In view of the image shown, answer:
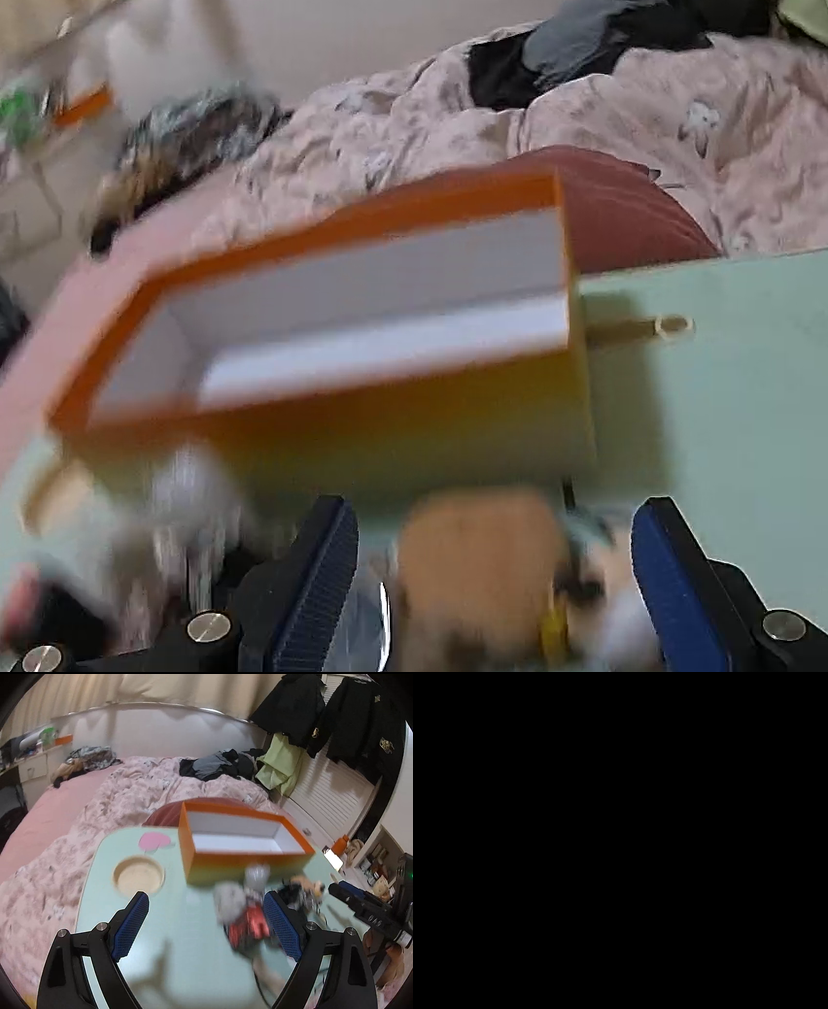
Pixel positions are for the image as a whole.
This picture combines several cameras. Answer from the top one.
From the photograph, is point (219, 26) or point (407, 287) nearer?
point (407, 287)

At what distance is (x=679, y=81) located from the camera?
0.65 meters

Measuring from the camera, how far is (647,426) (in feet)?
0.71

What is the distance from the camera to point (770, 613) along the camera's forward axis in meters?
0.07

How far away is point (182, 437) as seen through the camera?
0.22 m

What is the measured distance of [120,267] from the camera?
1166mm

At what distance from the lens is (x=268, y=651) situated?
6.9 centimetres

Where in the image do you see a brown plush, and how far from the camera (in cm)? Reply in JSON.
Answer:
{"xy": [483, 548], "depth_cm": 16.2}

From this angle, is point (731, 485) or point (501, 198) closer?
point (731, 485)

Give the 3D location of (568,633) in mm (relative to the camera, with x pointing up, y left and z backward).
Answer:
(-80, -40, -143)

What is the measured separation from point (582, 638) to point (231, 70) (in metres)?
1.62

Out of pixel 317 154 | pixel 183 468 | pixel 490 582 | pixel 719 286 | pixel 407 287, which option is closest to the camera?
pixel 490 582

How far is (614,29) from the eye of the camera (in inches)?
35.84

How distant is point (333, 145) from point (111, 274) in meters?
0.62

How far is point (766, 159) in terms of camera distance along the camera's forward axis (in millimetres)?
590

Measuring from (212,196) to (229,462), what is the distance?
1.20m

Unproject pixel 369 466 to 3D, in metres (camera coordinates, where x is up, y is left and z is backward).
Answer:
(-0.046, 0.017, -0.210)

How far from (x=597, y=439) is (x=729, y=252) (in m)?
0.41
